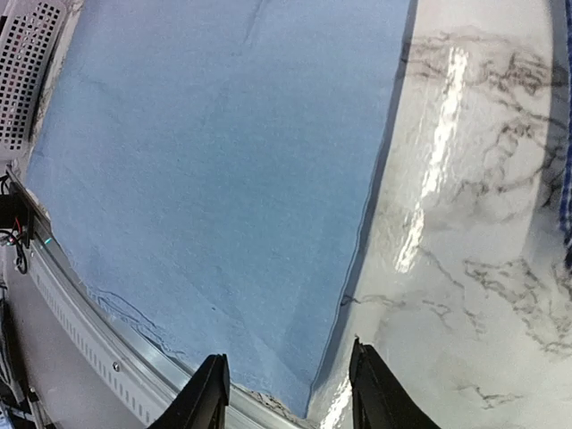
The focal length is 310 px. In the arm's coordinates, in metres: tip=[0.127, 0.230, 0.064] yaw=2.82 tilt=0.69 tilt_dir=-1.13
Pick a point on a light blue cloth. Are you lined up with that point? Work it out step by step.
Light blue cloth: at (203, 160)
Going straight down, the gripper lands at: (334, 323)
Offset right in the image ≈ -0.080 m
Offset up in the image ≈ 0.085 m
Image right, in the arm's axes = (cos(yaw), sin(yaw)) = (cos(2.82), sin(2.82)) = (-0.949, 0.316)
Image up, in the arm's axes = (-sin(yaw), cos(yaw)) = (-0.316, -0.949)
Move = offset right × image right + offset up × image up = -0.080 × (-0.949, 0.316) + 0.085 × (-0.316, -0.949) = (0.049, -0.106) m
Target = tip + move = (0.127, 0.230) + (0.049, -0.106) = (0.176, 0.124) m
Distance to move = √(0.049² + (-0.106)²) = 0.117 m
Lined up (within 0.02 m)? 0.117 ≥ 0.02, so no
